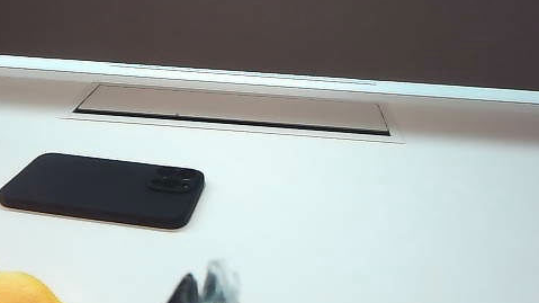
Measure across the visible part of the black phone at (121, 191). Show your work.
True size ≈ 16.5 cm
Opposite edges: (12, 179), (197, 200)
Size in pixels = √((197 - 12)² + (200 - 179)²) = 186 px
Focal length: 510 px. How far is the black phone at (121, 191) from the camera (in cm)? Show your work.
Depth = focal length × true size / size in pixels = 510 × 16.5 / 186 = 45.2 cm
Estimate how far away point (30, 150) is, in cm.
51.8
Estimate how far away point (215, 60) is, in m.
0.71
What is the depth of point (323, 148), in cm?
55.4
